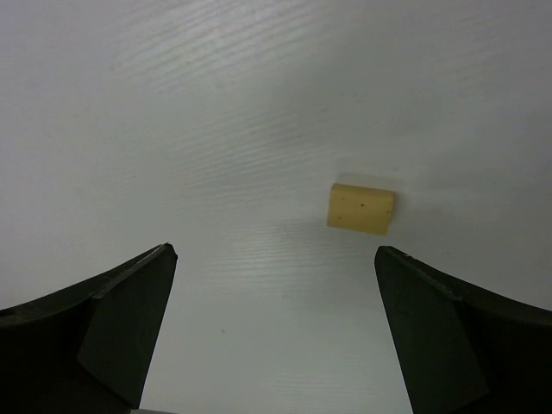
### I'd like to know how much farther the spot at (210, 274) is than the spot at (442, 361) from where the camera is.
15.0 centimeters

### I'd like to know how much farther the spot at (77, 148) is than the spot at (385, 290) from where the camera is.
10.3 centimeters

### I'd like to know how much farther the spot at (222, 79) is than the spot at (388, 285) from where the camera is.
5.8 centimeters

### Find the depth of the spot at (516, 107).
15.0 centimeters

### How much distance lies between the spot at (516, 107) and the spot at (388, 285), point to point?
10.0 centimeters

